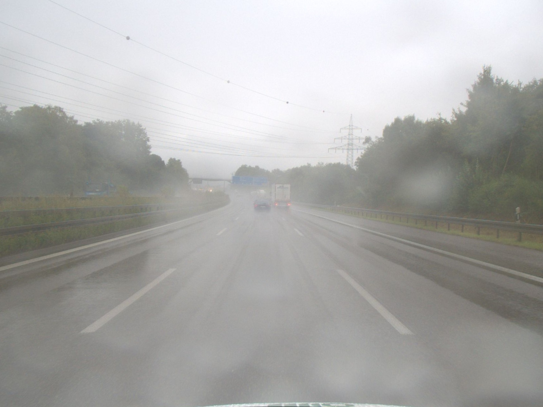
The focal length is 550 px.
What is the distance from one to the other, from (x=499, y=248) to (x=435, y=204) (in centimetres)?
2390

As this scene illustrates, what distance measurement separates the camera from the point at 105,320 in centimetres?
704

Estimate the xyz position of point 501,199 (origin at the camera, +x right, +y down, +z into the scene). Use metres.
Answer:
(14.05, -0.22, 33.24)

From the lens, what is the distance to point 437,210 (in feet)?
145

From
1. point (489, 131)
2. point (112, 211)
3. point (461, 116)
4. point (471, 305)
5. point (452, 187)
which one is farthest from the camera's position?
point (461, 116)

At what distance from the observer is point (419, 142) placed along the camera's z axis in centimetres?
5612

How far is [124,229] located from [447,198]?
88.5 feet

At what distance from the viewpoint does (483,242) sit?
68.0ft

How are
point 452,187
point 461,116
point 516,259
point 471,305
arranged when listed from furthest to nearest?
point 461,116 > point 452,187 > point 516,259 > point 471,305

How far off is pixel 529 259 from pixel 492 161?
2225 centimetres

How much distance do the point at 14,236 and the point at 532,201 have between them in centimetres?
2603

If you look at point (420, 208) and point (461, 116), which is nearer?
point (420, 208)

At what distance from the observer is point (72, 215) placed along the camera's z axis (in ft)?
65.3

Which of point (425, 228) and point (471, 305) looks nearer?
point (471, 305)

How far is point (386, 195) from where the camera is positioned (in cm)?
6467

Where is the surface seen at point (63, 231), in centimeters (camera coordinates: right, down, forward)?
(-692, 90, 1839)

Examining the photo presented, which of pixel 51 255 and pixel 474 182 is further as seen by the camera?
pixel 474 182

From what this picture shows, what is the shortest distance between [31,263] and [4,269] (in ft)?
3.80

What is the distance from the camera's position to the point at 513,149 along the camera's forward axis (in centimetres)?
3992

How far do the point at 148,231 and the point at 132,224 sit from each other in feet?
6.03

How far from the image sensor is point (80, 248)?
17.1 metres

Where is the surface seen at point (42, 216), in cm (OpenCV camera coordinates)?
(-722, 39, 1740)

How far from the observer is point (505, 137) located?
39412 mm
